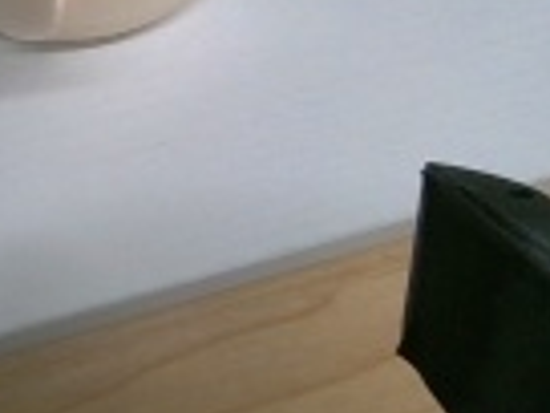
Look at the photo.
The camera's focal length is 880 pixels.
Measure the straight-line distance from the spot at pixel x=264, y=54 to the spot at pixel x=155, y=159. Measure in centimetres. 4.1
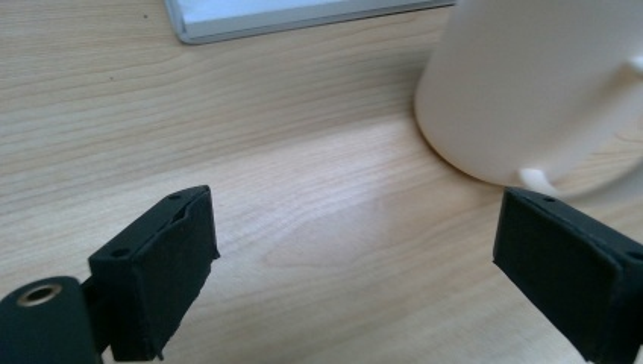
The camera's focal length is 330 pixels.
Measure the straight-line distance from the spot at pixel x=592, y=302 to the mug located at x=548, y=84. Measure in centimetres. 7.9
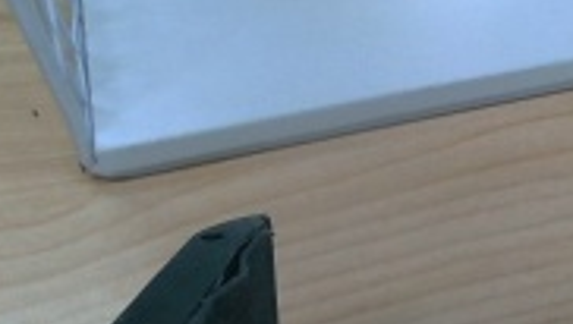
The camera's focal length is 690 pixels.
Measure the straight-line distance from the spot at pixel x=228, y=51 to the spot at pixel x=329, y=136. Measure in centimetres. 4.0
